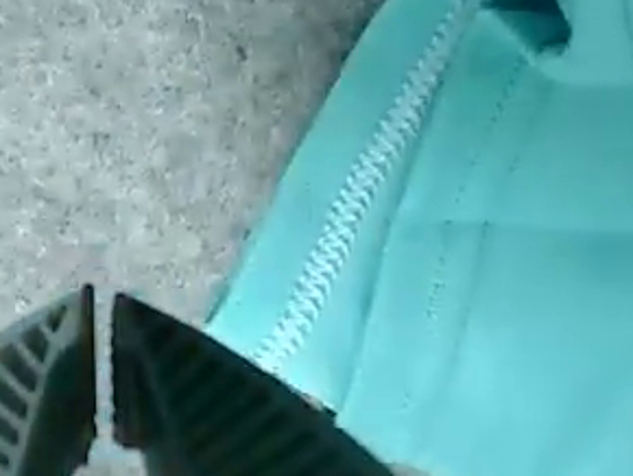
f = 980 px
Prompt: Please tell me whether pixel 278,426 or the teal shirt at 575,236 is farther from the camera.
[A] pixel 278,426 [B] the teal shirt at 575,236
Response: B

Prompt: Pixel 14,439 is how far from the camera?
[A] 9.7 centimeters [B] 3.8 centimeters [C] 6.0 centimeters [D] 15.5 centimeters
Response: A

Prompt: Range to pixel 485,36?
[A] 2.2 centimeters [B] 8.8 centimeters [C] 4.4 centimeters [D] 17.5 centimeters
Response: D

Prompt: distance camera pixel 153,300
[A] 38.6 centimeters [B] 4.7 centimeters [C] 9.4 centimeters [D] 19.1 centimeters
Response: D

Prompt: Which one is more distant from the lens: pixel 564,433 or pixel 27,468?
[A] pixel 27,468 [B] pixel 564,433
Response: B

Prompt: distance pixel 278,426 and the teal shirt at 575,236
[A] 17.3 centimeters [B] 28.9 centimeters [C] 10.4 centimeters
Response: C

